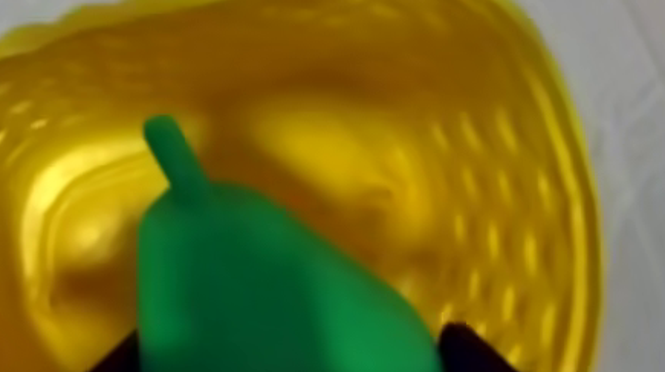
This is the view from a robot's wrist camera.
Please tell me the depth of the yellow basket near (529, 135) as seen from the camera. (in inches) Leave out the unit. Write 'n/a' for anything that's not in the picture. 7
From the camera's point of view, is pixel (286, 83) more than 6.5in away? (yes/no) Yes
